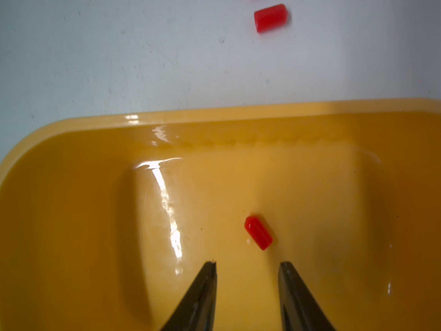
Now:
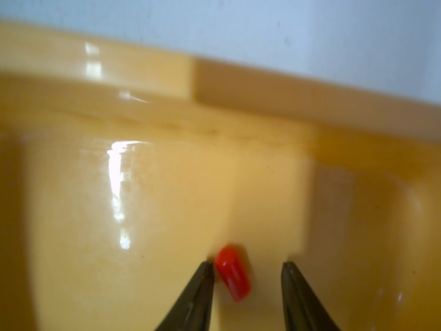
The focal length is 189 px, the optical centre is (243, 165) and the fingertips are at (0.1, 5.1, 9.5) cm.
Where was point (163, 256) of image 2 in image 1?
[213, 227]
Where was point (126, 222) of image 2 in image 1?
[189, 208]
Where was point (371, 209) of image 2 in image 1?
[350, 174]
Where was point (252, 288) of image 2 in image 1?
[273, 240]
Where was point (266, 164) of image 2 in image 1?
[268, 156]
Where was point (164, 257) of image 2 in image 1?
[214, 228]
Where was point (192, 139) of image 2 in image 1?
[221, 149]
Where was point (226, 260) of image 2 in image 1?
[252, 223]
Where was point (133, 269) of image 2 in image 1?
[197, 238]
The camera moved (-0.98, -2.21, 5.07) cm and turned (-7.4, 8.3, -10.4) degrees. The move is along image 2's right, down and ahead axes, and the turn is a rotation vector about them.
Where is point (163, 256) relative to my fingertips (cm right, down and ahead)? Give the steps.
In image 1: (213, 227)
Lens distortion: small
With the camera's turn undone = (213, 227) rotated by (7.4, -8.3, 10.4) degrees = (177, 194)
Parallax in y = 194 - 256 = -62 px
Pixels from centre = 194 - 165 = 29 px
Depth = (focal length * move down - pixels from centre * move ahead) / parallax = (189 * (-2.21) - 29 * 5.07) / (-62) = (-417.69 - 147.03) / (-62) = -564.72 / (-62) = 9.1 cm
Right of the camera ~ -3.9 cm
Down from the camera ~ 4.1 cm
From the fingertips = (right, down, depth) - fingertips = (-3.9, 4.1, 9.1) - (0.1, 5.1, 9.5) = (-4.0, -1.0, -0.4) cm
Would the fingertips close on that exact spot? maybe
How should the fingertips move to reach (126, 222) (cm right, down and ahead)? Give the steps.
In image 1: (189, 208)
Lens distortion: small
With the camera's turn undone = (189, 208) rotated by (7.4, -8.3, 10.4) degrees = (154, 171)
Parallax in y = 171 - 222 = -51 px
Pixels from centre = 171 - 165 = 6 px
Depth = (focal length * move down - pixels from centre * move ahead) / parallax = (189 * (-2.21) - 6 * 5.07) / (-51) = (-417.69 - 30.42) / (-51) = -448.11 / (-51) = 8.8 cm
Right of the camera ~ -5.5 cm
Down from the camera ~ 2.5 cm
From the fingertips = (right, down, depth) - fingertips = (-5.5, 2.5, 8.8) - (0.1, 5.1, 9.5) = (-5.6, -2.6, -0.7) cm
Would the fingertips close on that exact spot? no
